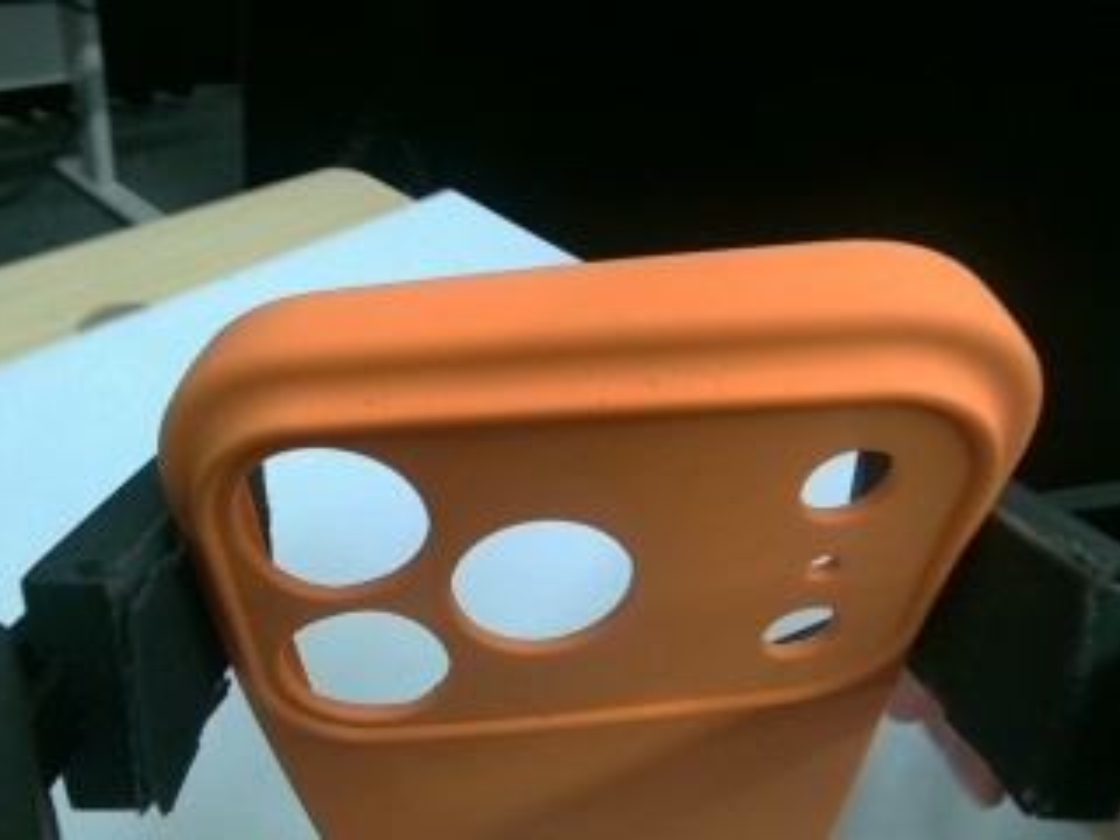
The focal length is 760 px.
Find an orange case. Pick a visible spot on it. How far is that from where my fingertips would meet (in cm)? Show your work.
Where the fingertips would meet: pixel (554, 470), depth ≈ 11.4 cm
Orange case: pixel (628, 393), depth ≈ 5.8 cm
Ahead = object depth - fingertip depth = 5.8 - 11.4 = -5.6 cm
Right of the fingertips ≈ 0.1 cm
Down from the fingertips ≈ -0.9 cm
Distance = sqrt(ahead^2 + right^2 + down^2) = sqrt((-5.6)^2 + 0.1^2 + (-0.9)^2) = 5.7 cm
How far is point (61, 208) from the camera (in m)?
1.60
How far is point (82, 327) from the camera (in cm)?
38.6
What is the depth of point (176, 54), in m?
2.07
